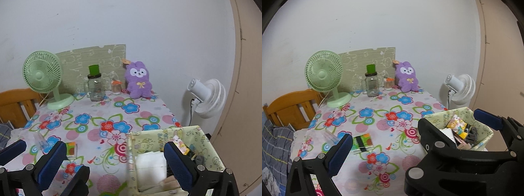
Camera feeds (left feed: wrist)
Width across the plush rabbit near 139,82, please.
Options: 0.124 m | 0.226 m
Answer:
0.124 m
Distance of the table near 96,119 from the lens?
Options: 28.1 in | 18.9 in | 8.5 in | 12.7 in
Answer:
18.9 in
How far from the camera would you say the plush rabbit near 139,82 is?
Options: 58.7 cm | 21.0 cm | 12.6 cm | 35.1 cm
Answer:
58.7 cm
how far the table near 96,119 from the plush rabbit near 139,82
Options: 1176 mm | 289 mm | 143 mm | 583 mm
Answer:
289 mm
